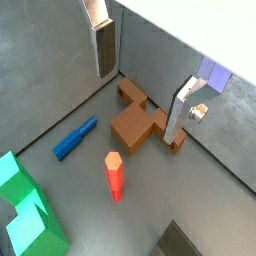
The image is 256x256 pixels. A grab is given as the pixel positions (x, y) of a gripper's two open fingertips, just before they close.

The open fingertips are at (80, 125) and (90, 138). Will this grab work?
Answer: Yes

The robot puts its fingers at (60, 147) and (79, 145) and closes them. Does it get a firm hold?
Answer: No

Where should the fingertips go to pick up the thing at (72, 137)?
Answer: [[56, 141], [76, 159]]

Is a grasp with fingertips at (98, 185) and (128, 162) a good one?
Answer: Yes

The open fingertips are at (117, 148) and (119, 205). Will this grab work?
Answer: Yes

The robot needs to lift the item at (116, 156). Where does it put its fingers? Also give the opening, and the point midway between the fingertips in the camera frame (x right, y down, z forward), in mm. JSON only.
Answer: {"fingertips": [[99, 177], [129, 172]], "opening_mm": 43, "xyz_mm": [-14, 50, 226]}

